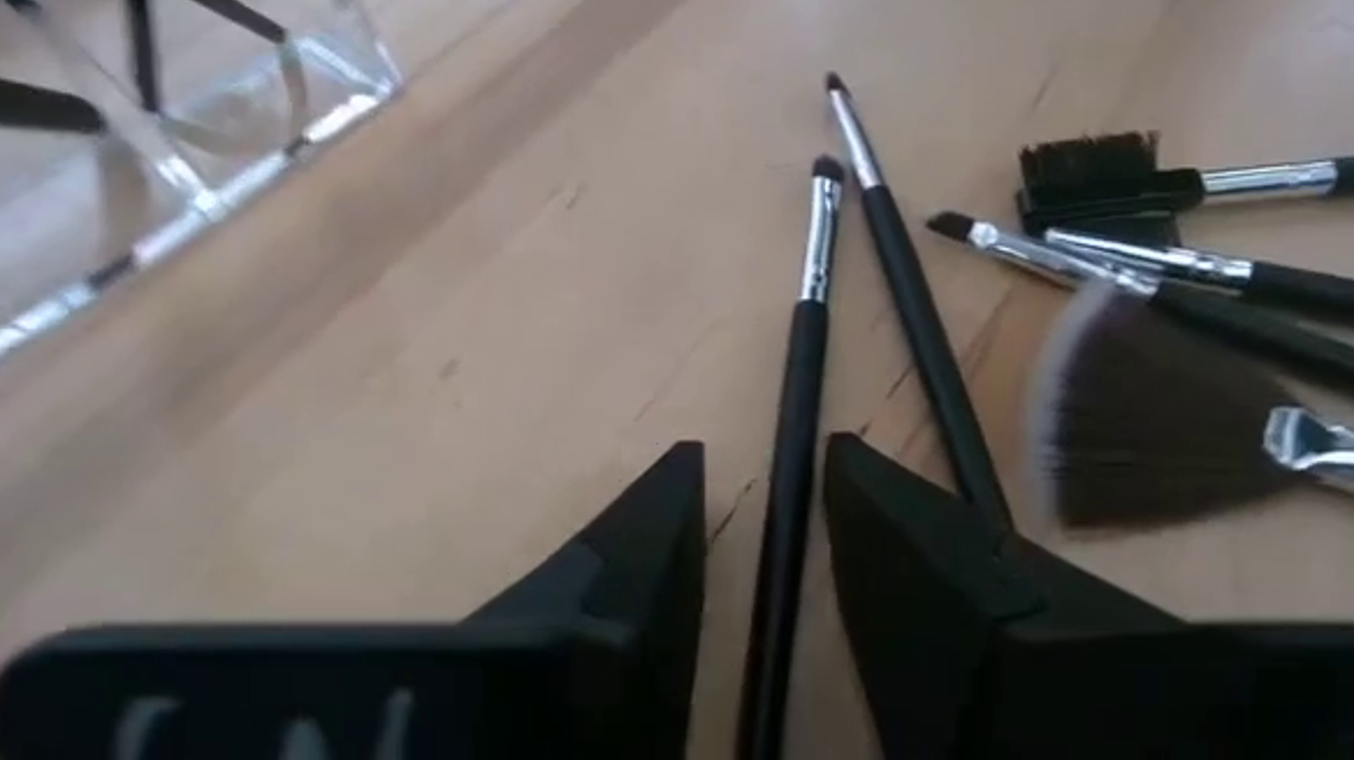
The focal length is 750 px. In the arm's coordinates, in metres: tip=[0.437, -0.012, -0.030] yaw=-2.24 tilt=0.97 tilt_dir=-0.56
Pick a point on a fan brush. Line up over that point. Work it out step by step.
Fan brush: at (1137, 411)
Where the gripper would land: (771, 480)
Error right in the picture ~ 0.053 m
Error up in the picture ~ 0.006 m
Picture right, in the arm's axes = (cos(yaw), sin(yaw)) = (cos(-2.24), sin(-2.24)) = (-0.620, -0.784)
Picture up, in the arm's axes = (-sin(yaw), cos(yaw)) = (0.784, -0.620)
Move = error right * picture right + error up * picture up = 0.053 * (-0.620, -0.784) + 0.006 * (0.784, -0.620) = (-0.028, -0.045) m
Goal = tip + move = (0.437, -0.012) + (-0.028, -0.045) = (0.409, -0.057) m
Distance to move = sqrt((-0.028)**2 + (-0.045)**2) = 0.053 m
Lined up before the move (within 0.02 m)? 0.053 >= 0.02, so no
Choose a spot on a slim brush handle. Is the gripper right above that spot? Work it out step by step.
Slim brush handle: at (780, 552)
Where the gripper would land: (771, 480)
Error right in the picture ~ 0.001 m
Error up in the picture ~ -0.012 m
Picture right, in the arm's axes = (cos(yaw), sin(yaw)) = (cos(-2.24), sin(-2.24)) = (-0.620, -0.784)
Picture up, in the arm's axes = (-sin(yaw), cos(yaw)) = (0.784, -0.620)
Move = error right * picture right + error up * picture up = 0.001 * (-0.620, -0.784) + (-0.012) * (0.784, -0.620) = (-0.010, 0.007) m
Goal = tip + move = (0.437, -0.012) + (-0.010, 0.007) = (0.427, -0.005) m
Distance to move = sqrt((-0.010)**2 + 0.007**2) = 0.012 m
Lined up (within 0.02 m)? 0.012 < 0.02, so yes
